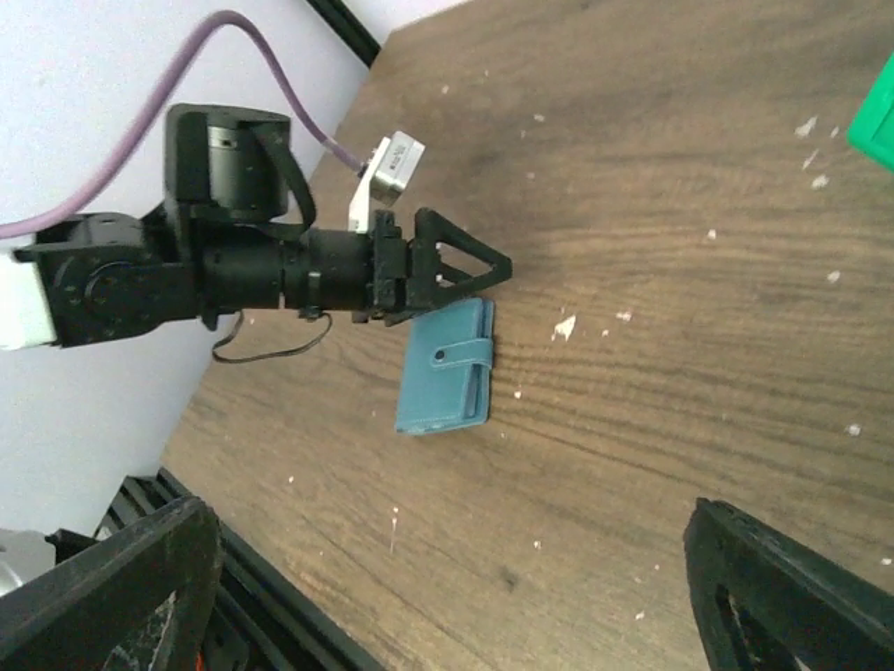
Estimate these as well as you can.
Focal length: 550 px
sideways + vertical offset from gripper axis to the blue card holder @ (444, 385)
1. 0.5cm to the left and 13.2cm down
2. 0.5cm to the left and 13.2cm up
1
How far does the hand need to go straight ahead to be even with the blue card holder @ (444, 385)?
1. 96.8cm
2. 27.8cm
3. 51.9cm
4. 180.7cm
2
